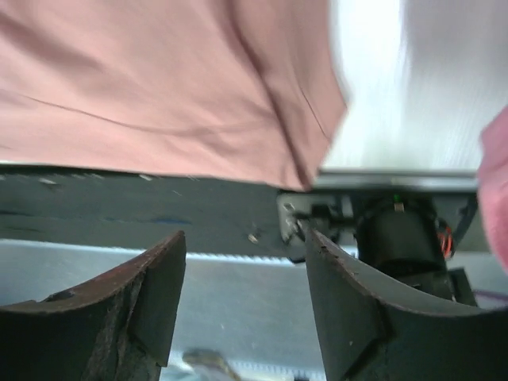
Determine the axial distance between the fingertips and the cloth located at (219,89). 0.117 m
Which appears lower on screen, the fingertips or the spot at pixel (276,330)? the spot at pixel (276,330)
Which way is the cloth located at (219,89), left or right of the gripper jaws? left
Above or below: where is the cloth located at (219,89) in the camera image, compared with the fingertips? above
